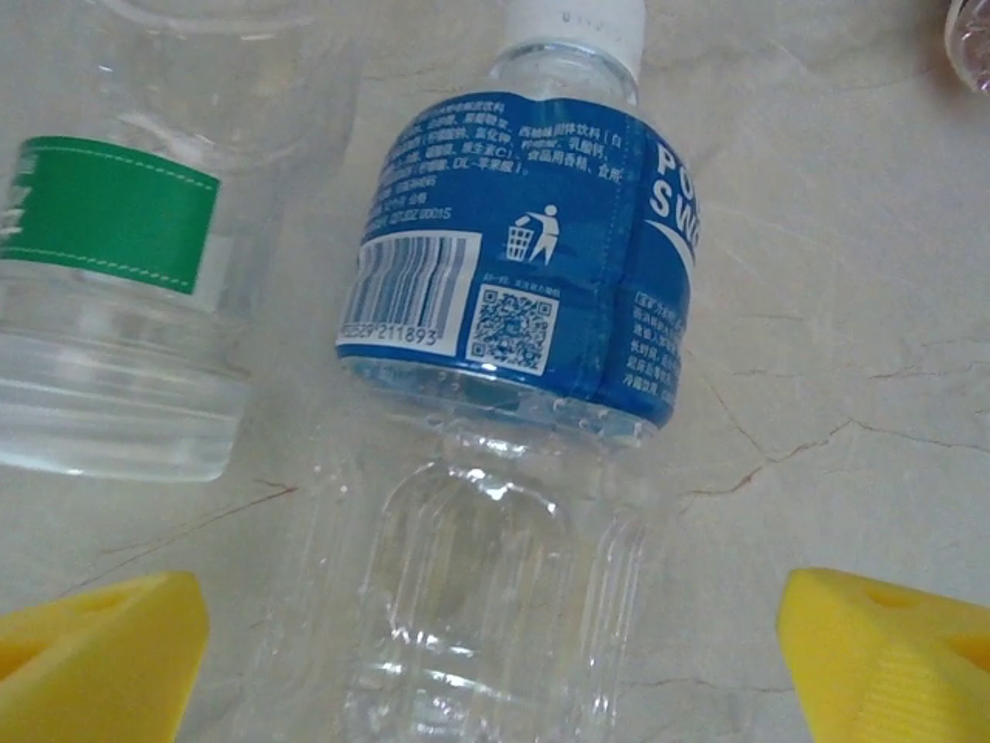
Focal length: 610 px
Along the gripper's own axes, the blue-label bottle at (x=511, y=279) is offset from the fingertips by 0.3 cm to the right, 4.5 cm up and 2.0 cm forward.
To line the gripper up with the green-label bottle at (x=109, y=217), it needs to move 5.5 cm to the left.
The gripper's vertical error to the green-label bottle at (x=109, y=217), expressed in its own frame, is 5.5 cm up.
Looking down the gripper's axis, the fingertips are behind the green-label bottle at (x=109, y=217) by 1.9 cm.
